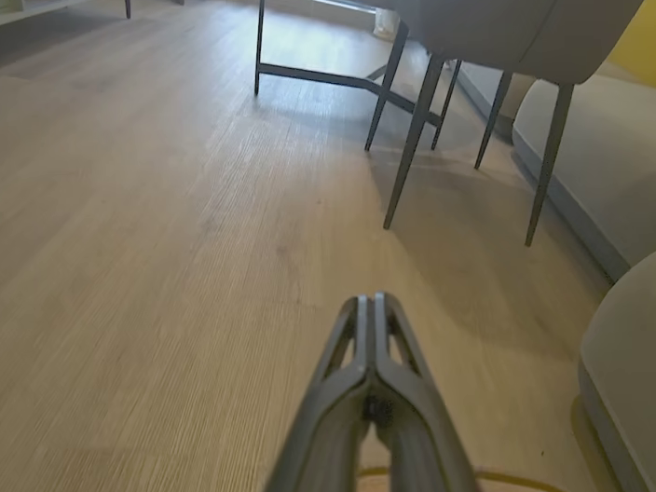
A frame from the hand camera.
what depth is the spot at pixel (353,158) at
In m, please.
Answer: 1.416 meters.
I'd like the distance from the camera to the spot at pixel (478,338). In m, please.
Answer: 0.827 meters.
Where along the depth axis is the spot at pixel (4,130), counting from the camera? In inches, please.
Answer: 49.3 inches.
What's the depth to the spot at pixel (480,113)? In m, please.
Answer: 2.054 meters.
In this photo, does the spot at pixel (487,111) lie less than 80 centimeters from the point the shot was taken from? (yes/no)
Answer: No.
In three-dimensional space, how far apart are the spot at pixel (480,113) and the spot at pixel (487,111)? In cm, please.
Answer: 11.0 centimeters.
